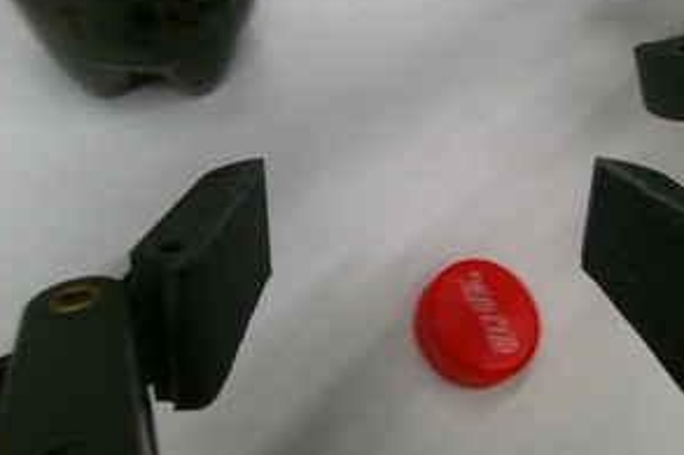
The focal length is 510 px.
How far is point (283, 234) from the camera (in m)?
0.13
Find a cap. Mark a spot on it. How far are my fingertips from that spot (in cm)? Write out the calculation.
Where the fingertips would meet: pixel (440, 198), depth ≈ 11.2 cm
Cap: pixel (477, 320), depth ≈ 12.3 cm
Forward = object depth - fingertip depth = 12.3 - 11.2 = 1.1 cm
Right of the fingertips ≈ 1.0 cm
Down from the fingertips ≈ 3.0 cm
Distance = √(forward² + right² + down²) = √(1.1² + 1.0² + 3.0²) = 3.3 cm
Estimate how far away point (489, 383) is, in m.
0.12
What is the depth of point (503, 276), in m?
0.13
